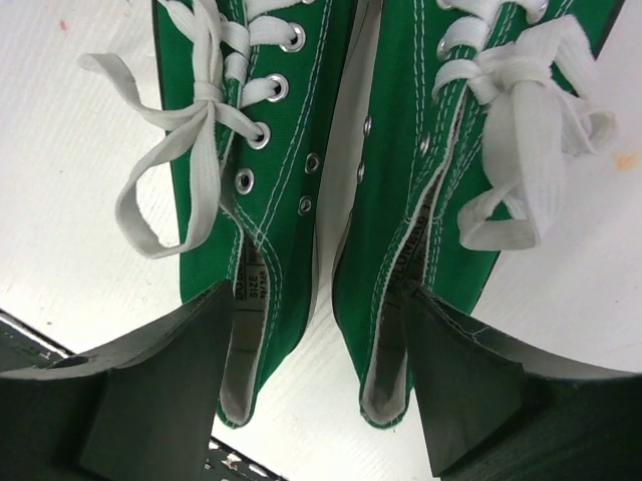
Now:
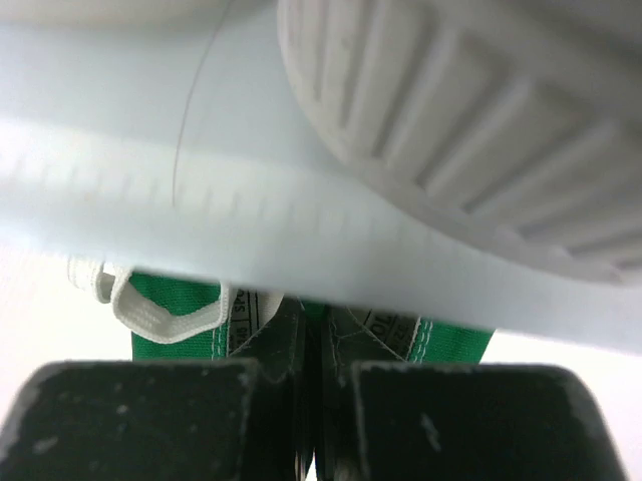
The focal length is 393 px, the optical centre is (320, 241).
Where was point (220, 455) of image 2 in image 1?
on the gripper
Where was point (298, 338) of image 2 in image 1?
on the gripper
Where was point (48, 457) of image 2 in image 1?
on the gripper
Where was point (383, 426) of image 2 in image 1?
on the gripper
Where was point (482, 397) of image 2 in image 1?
on the gripper
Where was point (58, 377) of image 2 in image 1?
on the gripper
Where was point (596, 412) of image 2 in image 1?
on the gripper
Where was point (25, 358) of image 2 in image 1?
out of view
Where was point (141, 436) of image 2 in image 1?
on the gripper
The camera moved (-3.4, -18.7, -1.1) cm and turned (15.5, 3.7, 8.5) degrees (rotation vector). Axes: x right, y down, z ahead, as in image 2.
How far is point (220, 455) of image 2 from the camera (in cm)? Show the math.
Match in image 1: it moves with the camera, so can't triangulate
Estimated depth ≈ 3.0 cm
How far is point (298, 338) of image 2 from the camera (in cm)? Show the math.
Match in image 1: it moves with the camera, so can't triangulate
Estimated depth ≈ 9.1 cm
